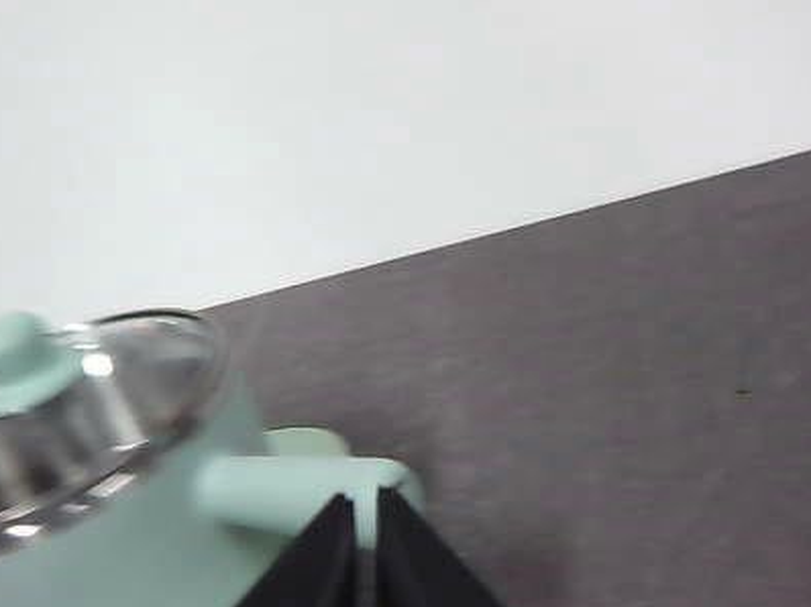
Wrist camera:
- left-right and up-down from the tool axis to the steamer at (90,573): 10 cm left and 14 cm down
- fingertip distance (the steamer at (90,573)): 24 cm
